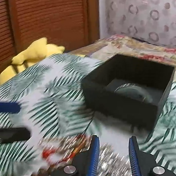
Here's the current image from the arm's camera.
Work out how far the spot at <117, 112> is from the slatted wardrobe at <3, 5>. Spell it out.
one hundred centimetres
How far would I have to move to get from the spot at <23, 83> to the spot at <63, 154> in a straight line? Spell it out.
twenty-six centimetres
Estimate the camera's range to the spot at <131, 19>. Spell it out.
two hundred centimetres
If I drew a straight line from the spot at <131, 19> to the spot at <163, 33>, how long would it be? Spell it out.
fifty centimetres
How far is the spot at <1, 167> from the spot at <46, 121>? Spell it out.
eleven centimetres
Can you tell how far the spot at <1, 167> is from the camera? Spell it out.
nineteen centimetres
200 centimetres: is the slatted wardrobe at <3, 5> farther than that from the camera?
no
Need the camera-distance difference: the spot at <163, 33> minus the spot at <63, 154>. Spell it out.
one hundred sixty centimetres
